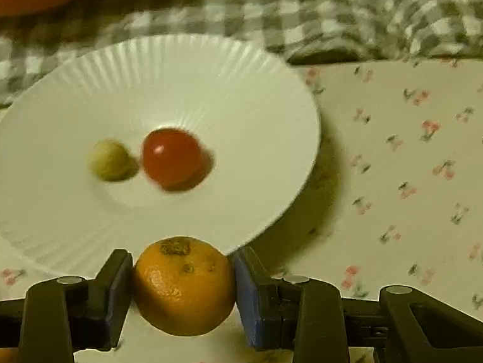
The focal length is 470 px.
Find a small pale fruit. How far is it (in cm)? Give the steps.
Position in the image: (112, 160)
Opposite edges: (95, 146), (128, 179)
Size in the image = sqrt((128 - 95)**2 + (179 - 146)**2) = 47 px
Physical size ~ 3.2 cm
Depth = focal length * physical size / size in the image = 470 * 3.2 / 47 = 32.0 cm
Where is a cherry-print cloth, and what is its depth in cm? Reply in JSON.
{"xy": [469, 203], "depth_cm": 24.9}
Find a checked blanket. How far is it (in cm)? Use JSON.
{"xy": [437, 0], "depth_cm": 35.2}
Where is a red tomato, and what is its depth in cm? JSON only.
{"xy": [172, 157], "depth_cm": 28.6}
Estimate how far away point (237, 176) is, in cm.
28.4
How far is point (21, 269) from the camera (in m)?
0.275
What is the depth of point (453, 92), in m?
0.307
